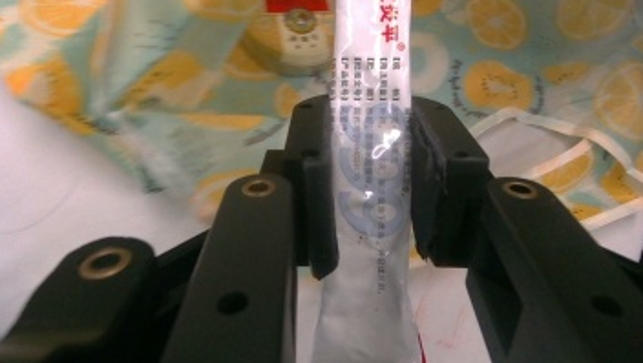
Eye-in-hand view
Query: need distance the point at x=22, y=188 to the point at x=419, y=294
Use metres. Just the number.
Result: 0.201
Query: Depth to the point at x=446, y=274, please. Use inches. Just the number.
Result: 8.4
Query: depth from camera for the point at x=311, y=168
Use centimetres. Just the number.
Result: 8.1
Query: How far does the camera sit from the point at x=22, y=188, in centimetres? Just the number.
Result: 19.3
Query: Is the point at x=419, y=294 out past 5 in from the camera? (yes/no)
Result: Yes.
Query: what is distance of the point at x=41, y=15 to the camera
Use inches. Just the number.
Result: 8.3
